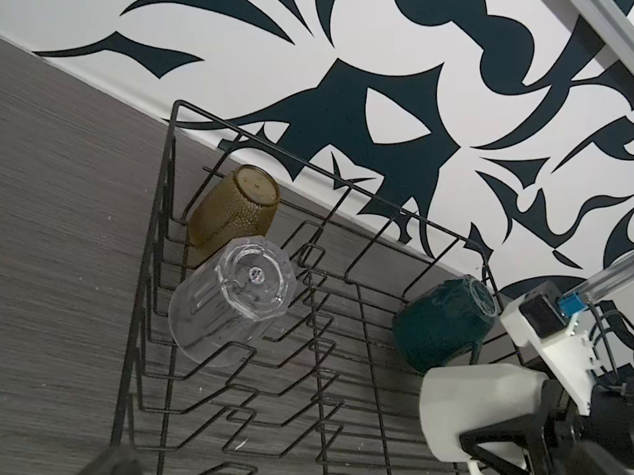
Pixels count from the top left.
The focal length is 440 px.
> Pulling a blind down over this picture from the top, which disappears first: the faceted cream ceramic mug at pixel 465,403 or the dark-green mug at pixel 442,325?
The dark-green mug
> Suppose a half-photo thumbnail must exclude the dark-green mug at pixel 442,325. Which half, right or left, should it show?
Left
> Turned upside down by a half turn, would the image show the dark-green mug at pixel 442,325 in its right half?
No
